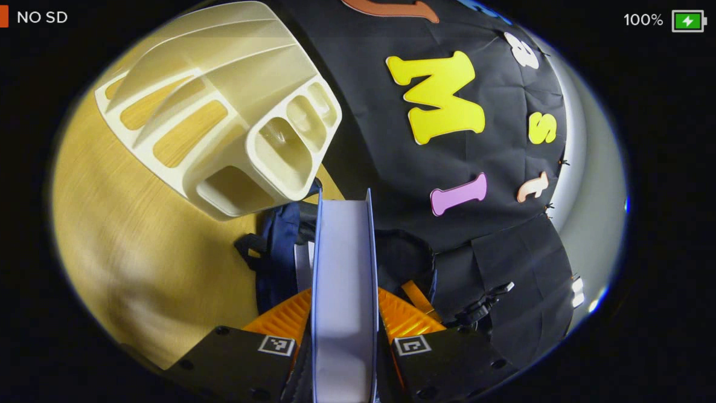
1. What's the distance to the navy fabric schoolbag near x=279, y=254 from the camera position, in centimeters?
27 centimeters
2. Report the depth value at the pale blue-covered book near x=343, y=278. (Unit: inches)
4 inches
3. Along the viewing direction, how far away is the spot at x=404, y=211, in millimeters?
807 millimeters
